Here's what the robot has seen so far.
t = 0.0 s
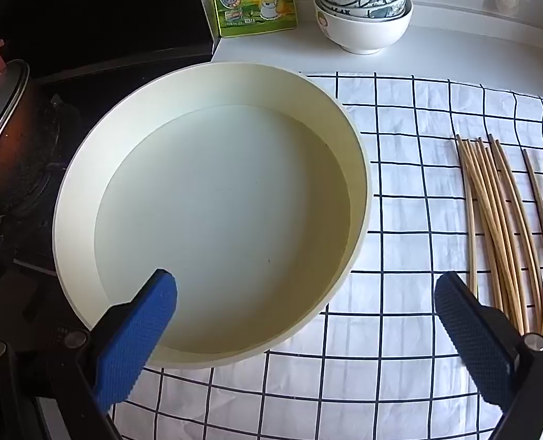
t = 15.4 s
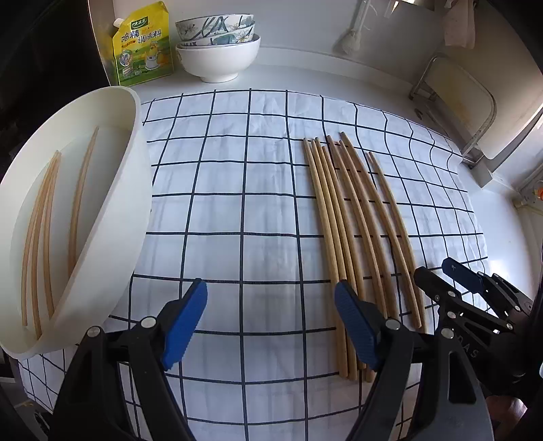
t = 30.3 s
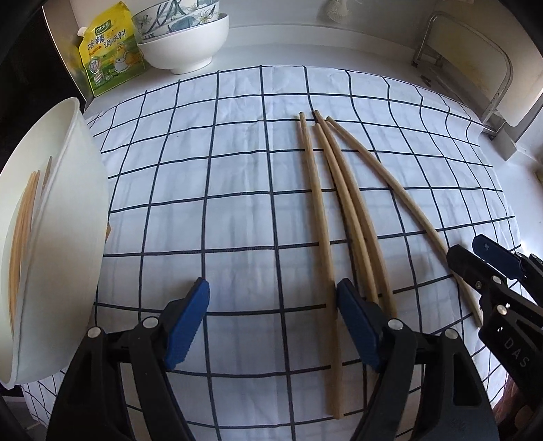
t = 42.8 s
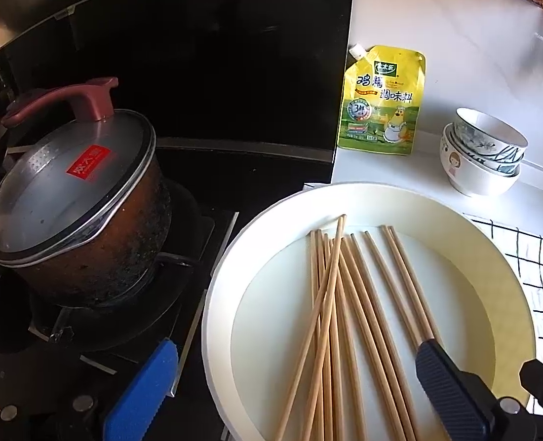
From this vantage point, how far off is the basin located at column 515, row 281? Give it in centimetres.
21.4
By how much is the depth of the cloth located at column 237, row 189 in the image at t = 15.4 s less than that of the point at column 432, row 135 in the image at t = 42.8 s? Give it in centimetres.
25.8
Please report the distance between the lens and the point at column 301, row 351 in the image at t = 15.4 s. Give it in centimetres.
13.4
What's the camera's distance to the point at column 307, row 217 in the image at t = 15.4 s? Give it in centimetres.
18.1
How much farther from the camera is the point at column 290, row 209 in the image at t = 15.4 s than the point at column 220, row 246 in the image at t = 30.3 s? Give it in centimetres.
5.2
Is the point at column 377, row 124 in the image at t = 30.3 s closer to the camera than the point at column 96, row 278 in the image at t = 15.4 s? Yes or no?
no
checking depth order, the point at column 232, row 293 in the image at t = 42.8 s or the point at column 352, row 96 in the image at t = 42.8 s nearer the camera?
point at column 232, row 293 in the image at t = 42.8 s
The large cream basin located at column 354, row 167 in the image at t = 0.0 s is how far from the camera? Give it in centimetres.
26.1
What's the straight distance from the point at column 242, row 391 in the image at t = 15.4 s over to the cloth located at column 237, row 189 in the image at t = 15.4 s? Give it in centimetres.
16.9
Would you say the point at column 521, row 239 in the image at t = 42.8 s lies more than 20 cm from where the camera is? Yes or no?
yes
